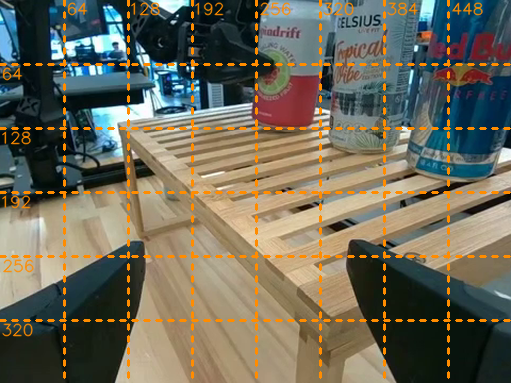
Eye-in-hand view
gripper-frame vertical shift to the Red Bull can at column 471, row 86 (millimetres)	45 up
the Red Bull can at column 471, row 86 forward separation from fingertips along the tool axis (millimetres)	109
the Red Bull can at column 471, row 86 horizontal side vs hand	right
